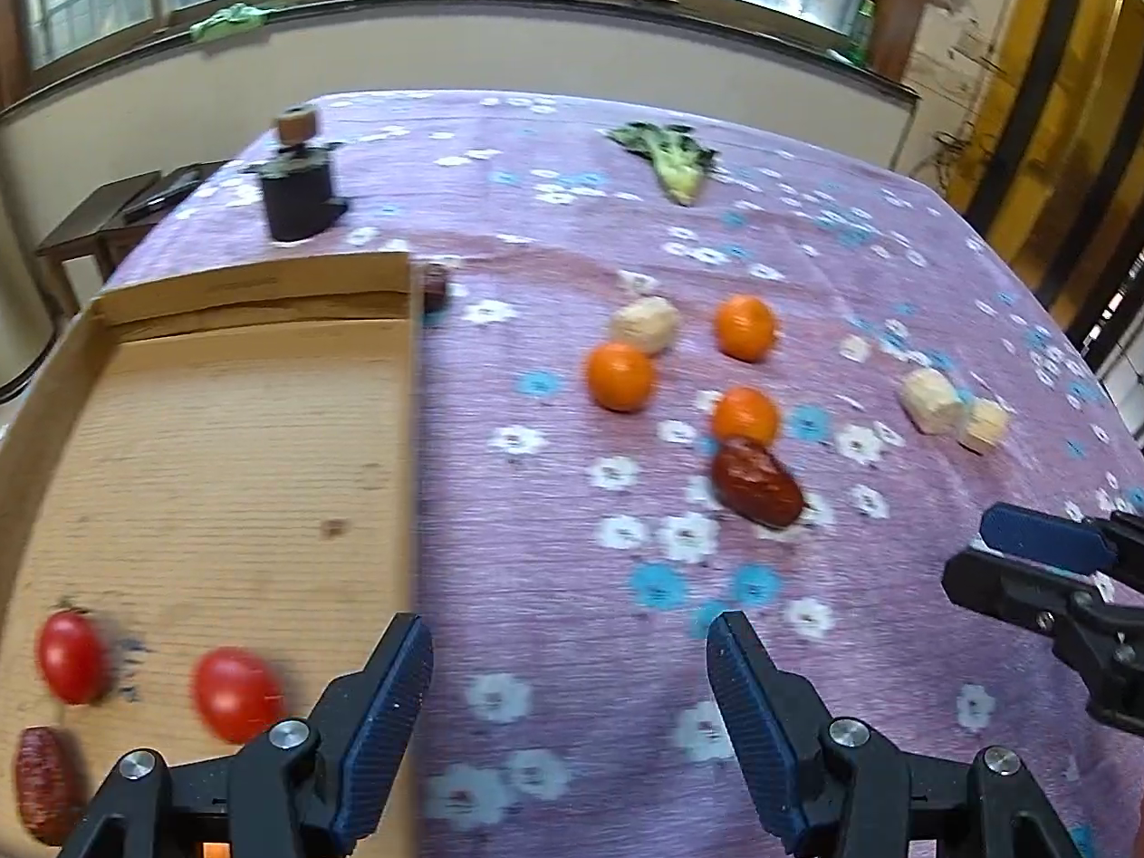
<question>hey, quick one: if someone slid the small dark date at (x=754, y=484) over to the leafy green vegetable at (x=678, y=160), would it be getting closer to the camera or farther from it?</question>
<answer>farther</answer>
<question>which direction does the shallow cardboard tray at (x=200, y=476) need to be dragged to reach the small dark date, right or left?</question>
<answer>right</answer>
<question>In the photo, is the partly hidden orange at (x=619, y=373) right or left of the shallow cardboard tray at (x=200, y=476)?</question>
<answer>right</answer>
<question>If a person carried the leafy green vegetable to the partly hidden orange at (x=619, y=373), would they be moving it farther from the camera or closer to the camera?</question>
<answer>closer</answer>
